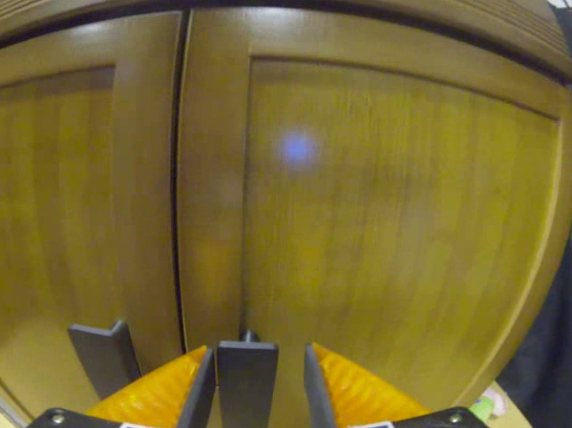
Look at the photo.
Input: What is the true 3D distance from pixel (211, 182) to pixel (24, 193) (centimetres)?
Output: 11.5 cm.
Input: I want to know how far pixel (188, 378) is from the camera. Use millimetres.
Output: 103 mm.
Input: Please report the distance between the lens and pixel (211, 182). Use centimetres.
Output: 13.0 cm.
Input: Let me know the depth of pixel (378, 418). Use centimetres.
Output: 7.4 cm.
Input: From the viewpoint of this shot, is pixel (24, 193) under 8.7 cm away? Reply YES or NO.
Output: NO.
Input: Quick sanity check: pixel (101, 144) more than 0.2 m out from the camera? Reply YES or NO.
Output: NO.
